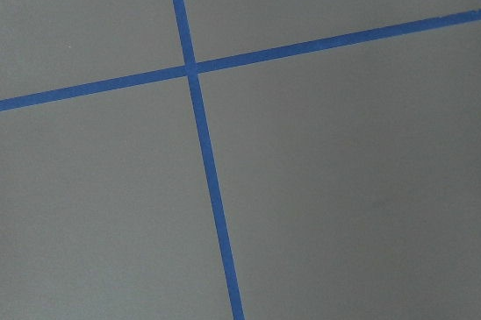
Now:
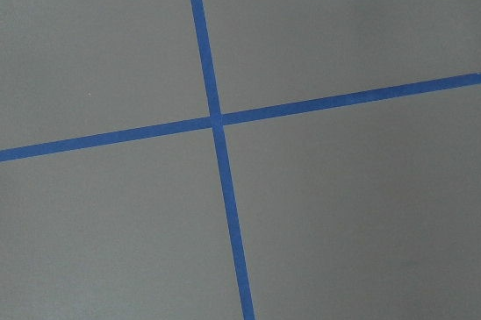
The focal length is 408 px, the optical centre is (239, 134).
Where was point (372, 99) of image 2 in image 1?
[340, 44]
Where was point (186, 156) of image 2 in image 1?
[163, 104]
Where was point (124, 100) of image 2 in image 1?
[102, 51]
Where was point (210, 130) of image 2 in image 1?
[185, 78]
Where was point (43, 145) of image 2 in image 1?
[26, 96]
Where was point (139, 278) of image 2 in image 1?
[121, 223]
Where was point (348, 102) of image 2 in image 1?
[317, 47]
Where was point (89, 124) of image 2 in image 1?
[70, 75]
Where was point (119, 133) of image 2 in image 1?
[99, 83]
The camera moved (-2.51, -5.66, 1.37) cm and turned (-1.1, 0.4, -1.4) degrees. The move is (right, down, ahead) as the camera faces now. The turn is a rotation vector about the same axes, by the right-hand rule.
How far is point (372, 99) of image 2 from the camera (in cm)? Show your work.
In image 1: (340, 44)
Lens distortion: small
Without the rotation = (340, 44) rotated by (1.1, -0.4, 1.4) degrees = (340, 38)
Parallax in y = 38 - 99 = -61 px
Pixels from centre = 38 - 134 = -96 px
Depth = (focal length * move down - pixels from centre * move ahead) / parallax = (408 * (-5.66) - (-96) * 1.37) / (-61) = (-2309.28 - (-131.52)) / (-61) = -2177.76 / (-61) = 35.7 cm
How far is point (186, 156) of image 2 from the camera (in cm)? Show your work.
In image 1: (163, 104)
Lens distortion: small
Without the rotation = (163, 104) rotated by (1.1, -0.4, 1.4) degrees = (161, 94)
Parallax in y = 94 - 156 = -62 px
Pixels from centre = 94 - 134 = -40 px
Depth = (focal length * move down - pixels from centre * move ahead) / parallax = (408 * (-5.66) - (-40) * 1.37) / (-62) = (-2309.28 - (-54.8)) / (-62) = -2254.48 / (-62) = 36.4 cm
